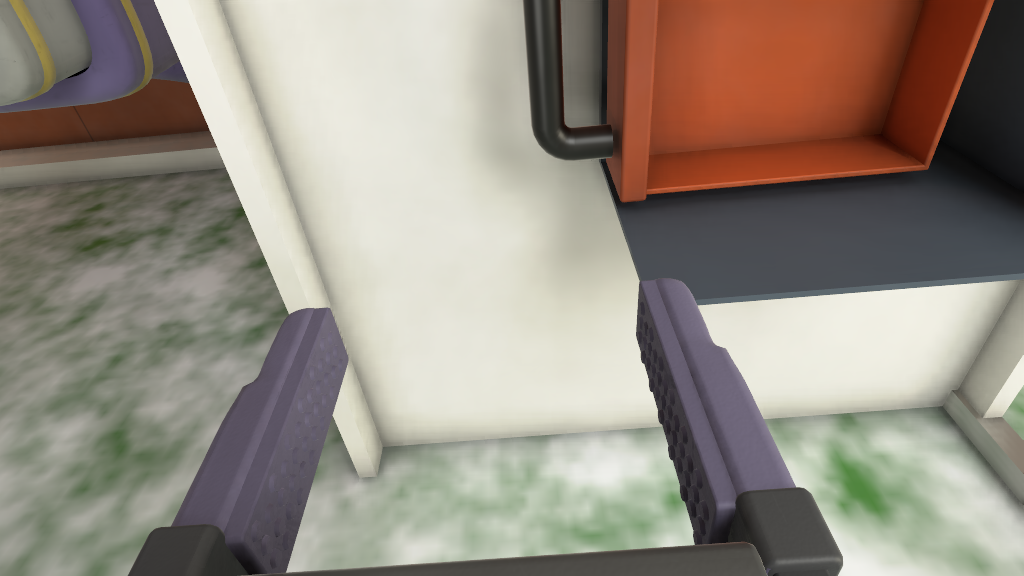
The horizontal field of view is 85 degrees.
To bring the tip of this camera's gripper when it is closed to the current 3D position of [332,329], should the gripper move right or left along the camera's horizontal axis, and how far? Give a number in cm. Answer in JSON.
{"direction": "left", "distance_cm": 3.5}

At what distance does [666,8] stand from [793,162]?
10.0cm

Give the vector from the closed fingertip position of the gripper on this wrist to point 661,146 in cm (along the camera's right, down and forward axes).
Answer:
(8.7, -8.4, 17.4)

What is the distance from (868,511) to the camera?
1.354 feet

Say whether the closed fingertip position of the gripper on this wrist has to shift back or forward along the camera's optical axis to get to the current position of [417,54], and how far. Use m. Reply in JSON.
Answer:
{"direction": "forward", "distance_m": 0.168}

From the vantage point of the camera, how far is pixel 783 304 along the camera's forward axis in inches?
16.05

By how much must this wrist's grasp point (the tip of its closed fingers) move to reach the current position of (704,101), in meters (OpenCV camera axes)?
(0.105, -0.104, 0.160)

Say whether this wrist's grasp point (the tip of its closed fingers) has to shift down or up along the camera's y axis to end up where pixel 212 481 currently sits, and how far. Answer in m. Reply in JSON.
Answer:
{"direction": "down", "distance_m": 0.023}

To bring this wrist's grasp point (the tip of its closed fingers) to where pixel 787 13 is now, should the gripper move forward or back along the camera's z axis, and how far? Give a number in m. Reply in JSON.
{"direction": "forward", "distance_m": 0.135}

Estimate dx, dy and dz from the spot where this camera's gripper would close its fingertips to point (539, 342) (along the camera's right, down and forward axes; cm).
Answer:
(2.7, 3.4, 29.5)

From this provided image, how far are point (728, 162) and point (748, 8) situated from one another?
0.236 feet

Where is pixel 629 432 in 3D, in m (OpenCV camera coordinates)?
(0.102, 0.125, 0.487)

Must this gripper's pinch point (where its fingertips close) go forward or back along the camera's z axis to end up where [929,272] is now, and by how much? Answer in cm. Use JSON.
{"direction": "forward", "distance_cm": 9.3}

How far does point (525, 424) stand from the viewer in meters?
0.483

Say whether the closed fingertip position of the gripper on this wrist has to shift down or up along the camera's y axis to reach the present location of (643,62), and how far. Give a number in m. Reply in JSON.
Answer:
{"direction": "up", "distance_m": 0.103}

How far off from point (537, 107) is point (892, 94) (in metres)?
0.189

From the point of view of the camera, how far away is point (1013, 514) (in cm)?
40.2

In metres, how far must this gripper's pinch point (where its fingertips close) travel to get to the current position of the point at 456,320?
0.283

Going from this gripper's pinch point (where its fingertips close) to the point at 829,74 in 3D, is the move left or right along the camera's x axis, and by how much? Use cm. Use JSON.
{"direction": "right", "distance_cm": 16.6}

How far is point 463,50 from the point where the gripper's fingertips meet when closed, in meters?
0.215
